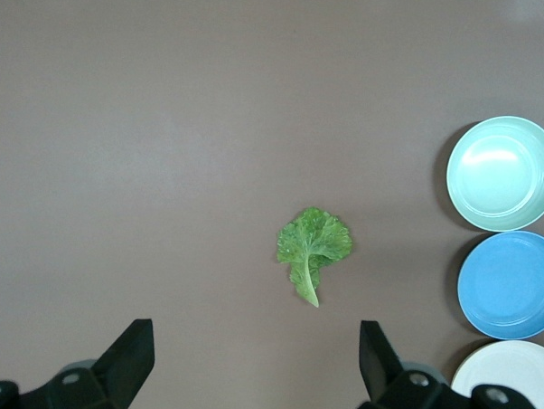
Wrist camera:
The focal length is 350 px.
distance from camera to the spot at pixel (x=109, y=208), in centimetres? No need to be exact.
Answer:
~64 centimetres.
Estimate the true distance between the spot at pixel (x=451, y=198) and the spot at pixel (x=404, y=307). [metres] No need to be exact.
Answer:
~0.21 metres.
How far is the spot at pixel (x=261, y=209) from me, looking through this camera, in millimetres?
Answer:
~631 millimetres.
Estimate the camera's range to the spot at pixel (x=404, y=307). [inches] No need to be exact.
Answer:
~25 inches.
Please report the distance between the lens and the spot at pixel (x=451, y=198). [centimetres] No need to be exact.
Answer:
~59 centimetres.
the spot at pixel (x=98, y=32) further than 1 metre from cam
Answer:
No.
